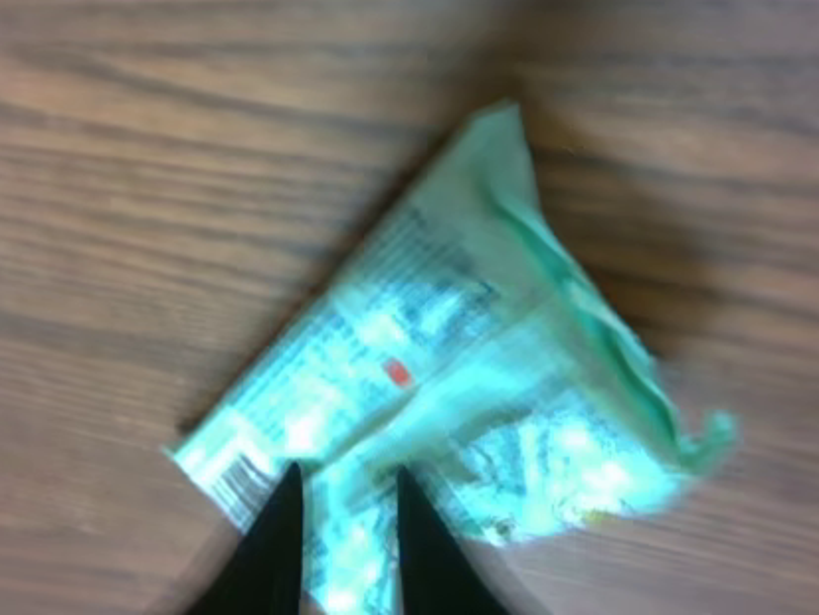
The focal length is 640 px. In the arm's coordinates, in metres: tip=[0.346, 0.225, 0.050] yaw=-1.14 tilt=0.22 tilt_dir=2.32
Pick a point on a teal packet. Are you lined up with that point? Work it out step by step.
Teal packet: at (463, 366)
Going straight down, the gripper lands at: (394, 353)
Error right in the image ~ 0.013 m
Error up in the image ~ 0.000 m
Image right, in the arm's axes = (cos(yaw), sin(yaw)) = (cos(-1.14), sin(-1.14)) = (0.418, -0.909)
Image up, in the arm's axes = (-sin(yaw), cos(yaw)) = (0.909, 0.418)
Move = error right * image right + error up * image up = 0.013 * (0.418, -0.909) + 0.000 * (0.909, 0.418) = (0.005, -0.012) m
Target = tip + move = (0.346, 0.225) + (0.005, -0.012) = (0.351, 0.213) m
Distance to move = sqrt(0.005**2 + (-0.012)**2) = 0.013 m
Lined up (within 0.02 m)? 0.013 < 0.02, so yes
